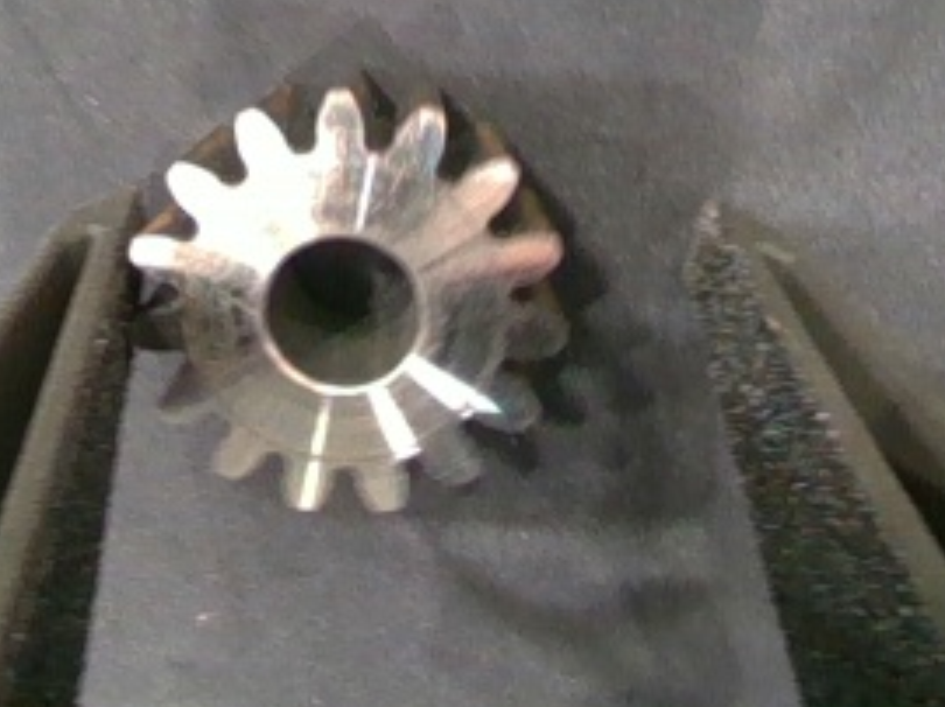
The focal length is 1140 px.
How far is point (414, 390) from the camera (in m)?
0.12
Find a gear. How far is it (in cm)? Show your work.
Position in the image: (330, 239)
Endpoints: (315, 119), (404, 501)
Size in the image = sqrt((404 - 315)**2 + (501 - 119)**2) = 392 px
Actual size ~ 4.1 cm
Distance from the camera = focal length * actual size / size in the image = 1140 * 4.1 / 392 = 11.9 cm
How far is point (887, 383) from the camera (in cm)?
9.5
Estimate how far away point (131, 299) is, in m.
0.12
